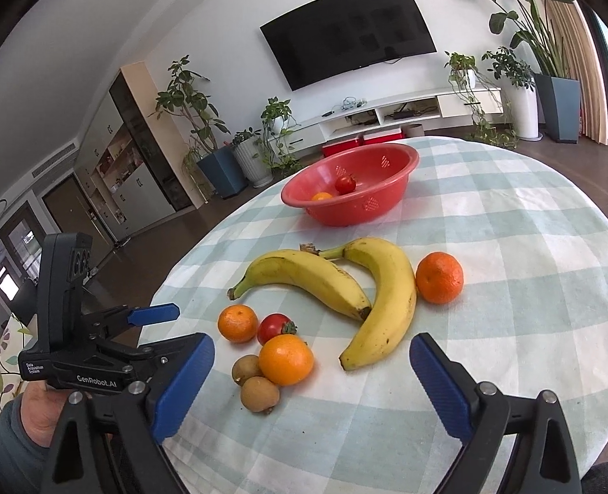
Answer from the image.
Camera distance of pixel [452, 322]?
0.15 metres.
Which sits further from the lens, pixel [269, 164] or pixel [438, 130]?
Pixel [269, 164].
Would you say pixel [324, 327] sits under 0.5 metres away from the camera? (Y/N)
Y.
